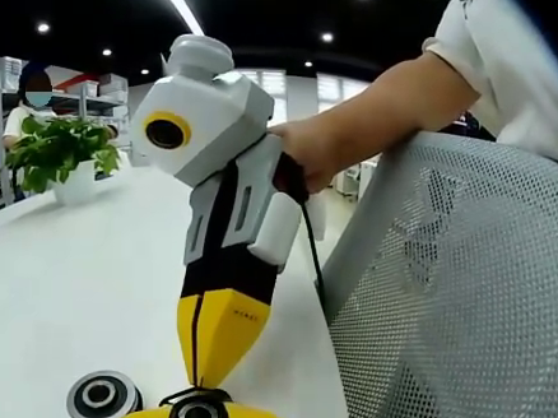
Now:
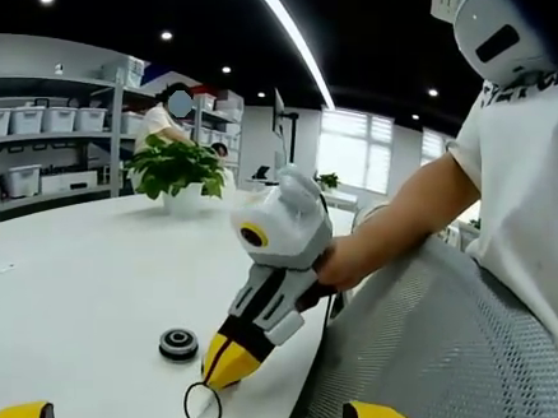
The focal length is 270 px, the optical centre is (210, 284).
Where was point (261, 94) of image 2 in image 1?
[145, 71]
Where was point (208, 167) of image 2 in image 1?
[97, 139]
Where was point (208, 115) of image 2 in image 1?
[92, 102]
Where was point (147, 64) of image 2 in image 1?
[25, 63]
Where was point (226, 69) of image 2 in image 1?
[106, 52]
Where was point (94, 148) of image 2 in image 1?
out of view
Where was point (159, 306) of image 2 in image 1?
[59, 331]
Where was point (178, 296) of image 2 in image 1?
[85, 305]
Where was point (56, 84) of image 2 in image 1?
out of view
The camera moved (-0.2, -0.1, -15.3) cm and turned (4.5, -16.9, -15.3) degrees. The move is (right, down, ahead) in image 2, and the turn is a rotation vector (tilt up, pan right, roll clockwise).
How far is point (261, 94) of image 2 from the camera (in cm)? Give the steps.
Same point in image 1: (145, 71)
Lens distortion: too large to triangulate
Depth by eye ≈ 468.2 cm
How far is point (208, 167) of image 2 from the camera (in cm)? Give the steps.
Same point in image 1: (97, 139)
Lens distortion: too large to triangulate
Depth by eye ≈ 88.2 cm
